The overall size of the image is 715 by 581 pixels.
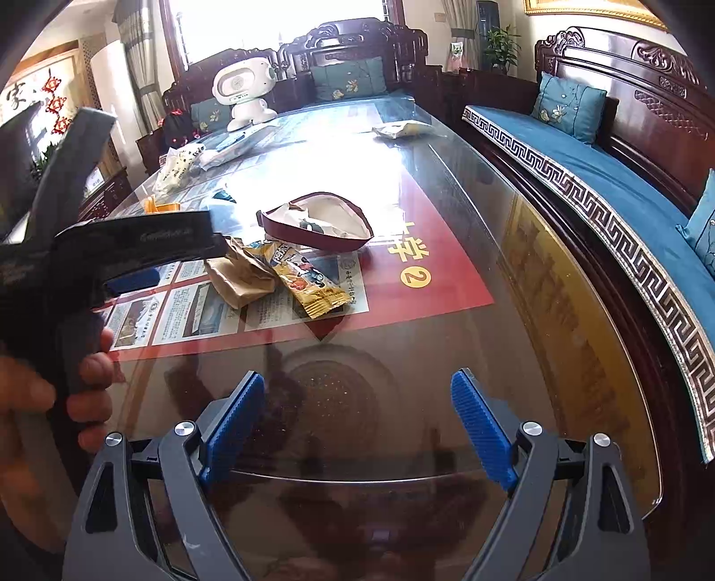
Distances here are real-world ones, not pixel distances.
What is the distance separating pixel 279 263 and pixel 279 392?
0.322 ft

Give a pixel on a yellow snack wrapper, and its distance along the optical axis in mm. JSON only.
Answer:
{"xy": [308, 277], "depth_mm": 198}

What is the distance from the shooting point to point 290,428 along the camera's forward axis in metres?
0.148

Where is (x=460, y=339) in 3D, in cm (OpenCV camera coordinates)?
(7.0, 2.7, 17.4)

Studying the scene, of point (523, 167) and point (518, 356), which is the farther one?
point (523, 167)

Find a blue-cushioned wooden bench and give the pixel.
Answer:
(604,178)

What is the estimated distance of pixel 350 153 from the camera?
43.4 centimetres

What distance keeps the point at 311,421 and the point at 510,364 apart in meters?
0.131

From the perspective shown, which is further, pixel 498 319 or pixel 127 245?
pixel 498 319

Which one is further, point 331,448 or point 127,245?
point 331,448

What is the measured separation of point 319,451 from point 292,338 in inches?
3.28

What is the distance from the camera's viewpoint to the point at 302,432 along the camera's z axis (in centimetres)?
14.6

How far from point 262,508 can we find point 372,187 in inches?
13.72

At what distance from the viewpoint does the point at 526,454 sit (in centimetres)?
6.2

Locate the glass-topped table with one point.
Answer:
(513,277)

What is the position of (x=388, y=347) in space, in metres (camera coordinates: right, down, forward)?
(0.021, 0.031, 0.178)

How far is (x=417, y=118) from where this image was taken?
61.4 centimetres

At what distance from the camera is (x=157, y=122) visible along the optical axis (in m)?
1.573

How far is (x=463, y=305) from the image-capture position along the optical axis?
0.192 m

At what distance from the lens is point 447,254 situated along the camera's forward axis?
0.760 feet
